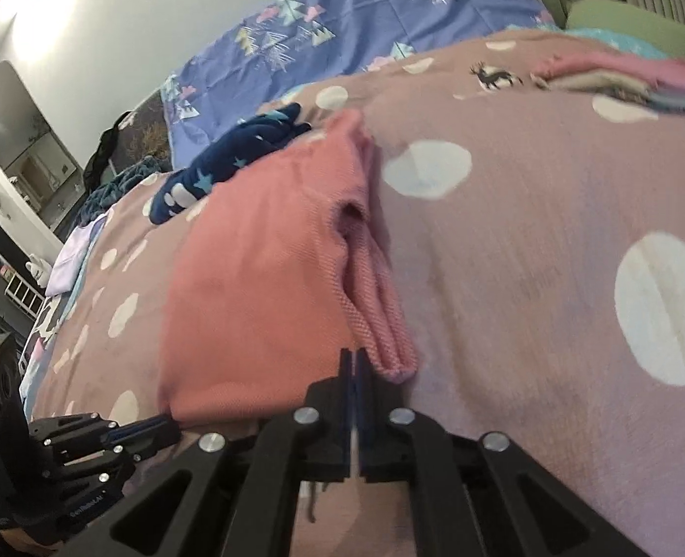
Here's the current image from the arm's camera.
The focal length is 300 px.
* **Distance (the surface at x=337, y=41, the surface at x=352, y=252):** 99 cm
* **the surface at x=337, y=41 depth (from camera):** 78 cm
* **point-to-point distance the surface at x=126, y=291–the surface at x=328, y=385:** 43 cm
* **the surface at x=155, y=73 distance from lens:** 97 cm
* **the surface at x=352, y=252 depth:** 16 cm
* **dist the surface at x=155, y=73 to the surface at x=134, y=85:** 16 cm
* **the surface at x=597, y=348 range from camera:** 9 cm
